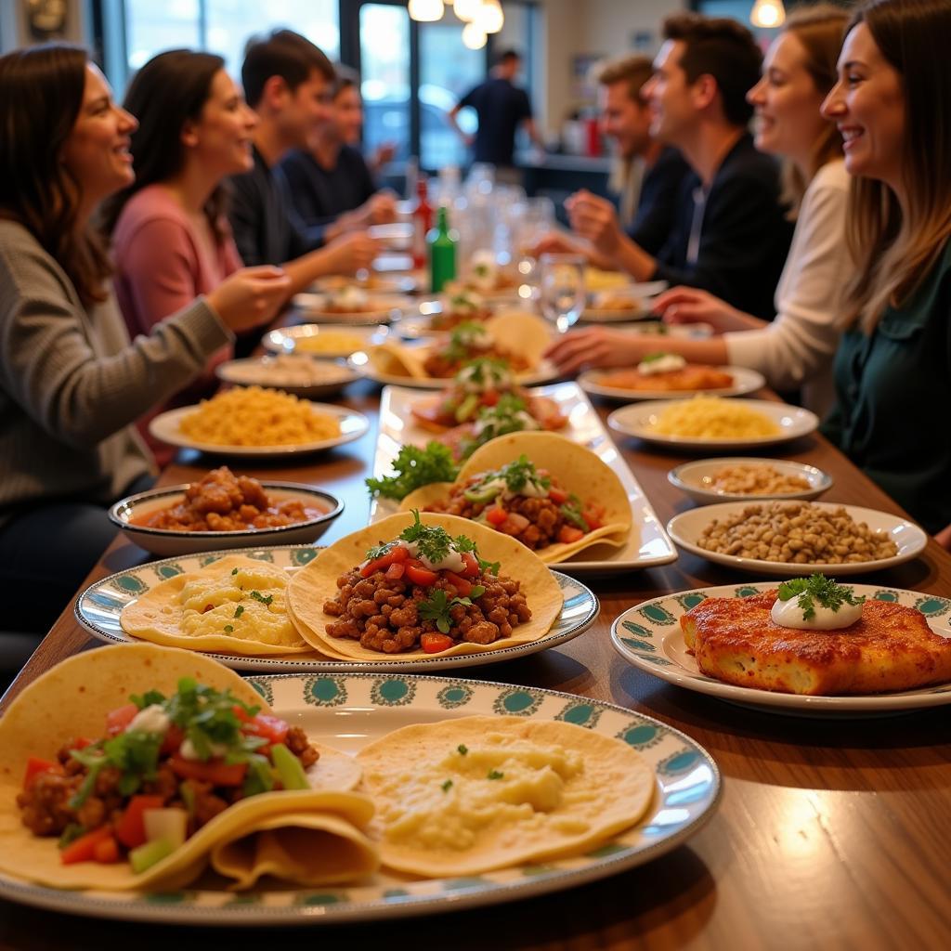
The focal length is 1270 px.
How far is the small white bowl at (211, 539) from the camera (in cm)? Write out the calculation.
Edges: (115, 526), (343, 504)
Actual span ≈ 34.4 cm
Apparent span = √((343 − 115)² + (526 − 504)²) = 229 px
Depth = focal length × actual span ÷ apparent span = 1270 × 34.4 ÷ 229 = 190.8 cm
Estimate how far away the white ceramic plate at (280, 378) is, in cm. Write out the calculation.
Edges: (221, 365), (351, 384)
Actual span ≈ 32.8 cm
Apparent span = √((351 − 221)² + (384 − 365)²) = 131 px
Depth = focal length × actual span ÷ apparent span = 1270 × 32.8 ÷ 131 = 318.0 cm
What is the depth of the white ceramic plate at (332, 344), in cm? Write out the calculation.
Edges: (264, 340), (380, 343)
Actual span ≈ 35.2 cm
Apparent span = √((380 − 264)² + (343 − 340)²) = 116 px
Depth = focal length × actual span ÷ apparent span = 1270 × 35.2 ÷ 116 = 385.4 cm
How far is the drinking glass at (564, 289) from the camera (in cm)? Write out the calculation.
Edges: (562, 254), (561, 333)
Actual span ≈ 21.3 cm
Apparent span = √((562 − 561)² + (333 − 254)²) = 79 px
Depth = focal length × actual span ÷ apparent span = 1270 × 21.3 ÷ 79 = 342.4 cm
